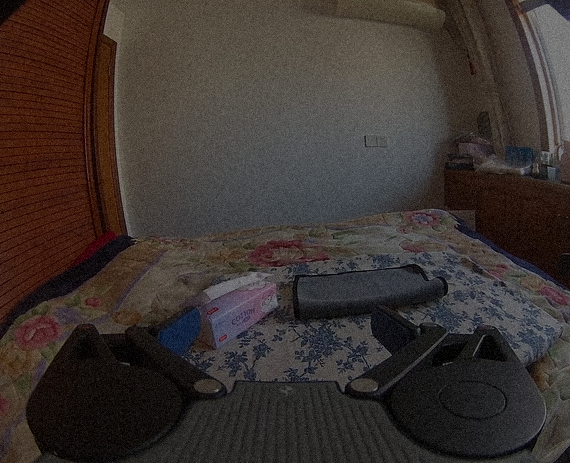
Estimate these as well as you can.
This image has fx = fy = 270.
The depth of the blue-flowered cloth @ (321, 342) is 36.7 centimetres.
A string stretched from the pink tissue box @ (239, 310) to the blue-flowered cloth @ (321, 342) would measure 13.2 centimetres.
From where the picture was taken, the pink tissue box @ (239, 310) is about 39.4 centimetres away.
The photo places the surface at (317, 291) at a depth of 50.8 centimetres.
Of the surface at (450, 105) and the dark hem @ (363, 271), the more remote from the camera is the surface at (450, 105).
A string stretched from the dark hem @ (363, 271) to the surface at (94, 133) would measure 103.6 centimetres.
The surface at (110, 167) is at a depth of 153.0 centimetres.
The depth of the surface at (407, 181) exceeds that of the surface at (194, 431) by 170.7 centimetres.
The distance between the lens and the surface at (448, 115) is 158.6 centimetres.
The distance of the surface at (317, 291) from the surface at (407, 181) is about 158.5 centimetres.
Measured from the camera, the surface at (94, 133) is 73.4 centimetres away.
